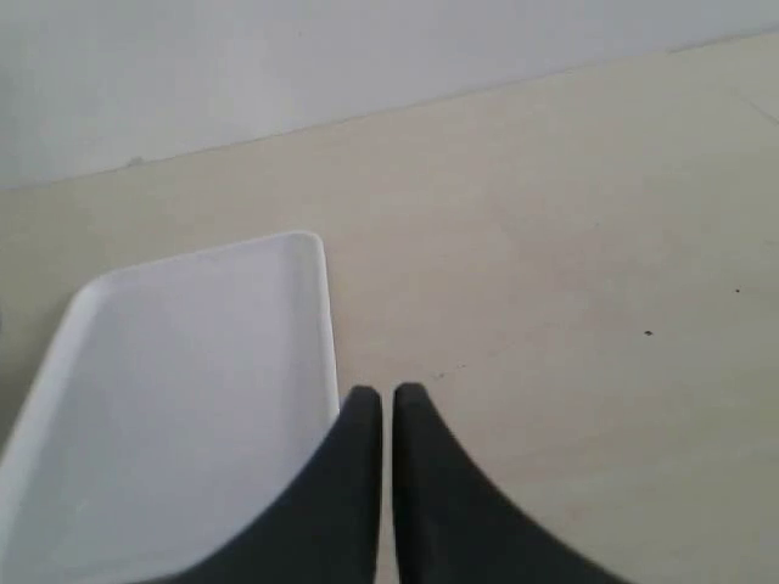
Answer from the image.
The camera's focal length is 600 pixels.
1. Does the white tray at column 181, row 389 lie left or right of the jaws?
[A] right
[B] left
B
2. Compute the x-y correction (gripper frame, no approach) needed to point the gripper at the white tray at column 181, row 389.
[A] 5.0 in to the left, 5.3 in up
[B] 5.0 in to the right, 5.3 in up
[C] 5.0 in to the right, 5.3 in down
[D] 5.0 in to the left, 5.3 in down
D
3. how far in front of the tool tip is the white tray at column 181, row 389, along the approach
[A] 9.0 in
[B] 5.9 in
A
